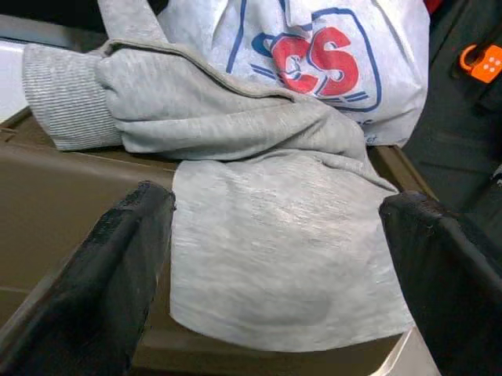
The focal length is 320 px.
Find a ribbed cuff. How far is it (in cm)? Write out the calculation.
Position in the image: (67, 97)
Edge pixels: (52, 48), (82, 148)
Apparent size = sqrt((82 - 52)^2 + (148 - 48)^2) = 104 px
Real size ≈ 6.9 cm
Distance = focal length * real size / apparent size = 320 * 6.9 / 104 = 21.2 cm
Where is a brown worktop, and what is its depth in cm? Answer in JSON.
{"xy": [71, 197], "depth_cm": 22.8}
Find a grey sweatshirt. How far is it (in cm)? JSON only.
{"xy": [259, 236], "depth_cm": 22.2}
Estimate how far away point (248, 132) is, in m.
0.230
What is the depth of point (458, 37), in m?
0.600
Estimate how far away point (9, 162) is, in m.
0.218
